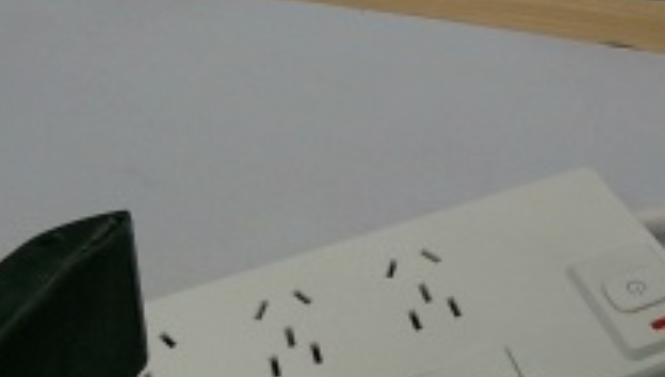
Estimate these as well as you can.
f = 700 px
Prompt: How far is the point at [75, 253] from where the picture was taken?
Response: Around 8 cm.

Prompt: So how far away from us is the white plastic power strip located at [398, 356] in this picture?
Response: It's 20 cm away.

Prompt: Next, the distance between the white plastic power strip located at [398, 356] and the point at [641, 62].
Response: Looks like 22 cm.

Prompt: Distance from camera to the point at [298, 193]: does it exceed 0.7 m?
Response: no

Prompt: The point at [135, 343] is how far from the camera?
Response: It's 9 cm away.

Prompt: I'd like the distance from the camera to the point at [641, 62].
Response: The depth is 33 cm.

